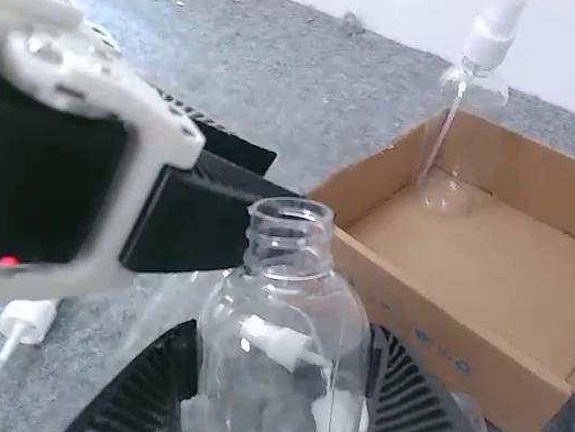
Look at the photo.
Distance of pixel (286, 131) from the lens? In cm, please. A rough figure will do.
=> 41 centimeters
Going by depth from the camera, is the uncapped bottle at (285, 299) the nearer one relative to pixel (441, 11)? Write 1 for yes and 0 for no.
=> 1
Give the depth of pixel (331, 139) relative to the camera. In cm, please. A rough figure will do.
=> 41 centimeters
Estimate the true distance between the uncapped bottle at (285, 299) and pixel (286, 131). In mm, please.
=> 315 millimeters
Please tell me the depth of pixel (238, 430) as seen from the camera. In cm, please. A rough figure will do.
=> 12 centimeters
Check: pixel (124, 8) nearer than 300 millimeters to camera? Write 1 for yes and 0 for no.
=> 0
